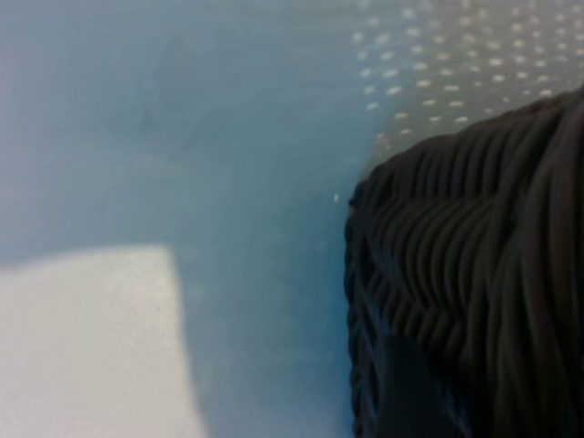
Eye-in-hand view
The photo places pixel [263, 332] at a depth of 14.3 centimeters.
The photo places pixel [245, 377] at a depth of 14.4 centimeters.
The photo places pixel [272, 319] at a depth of 14.3 centimeters.
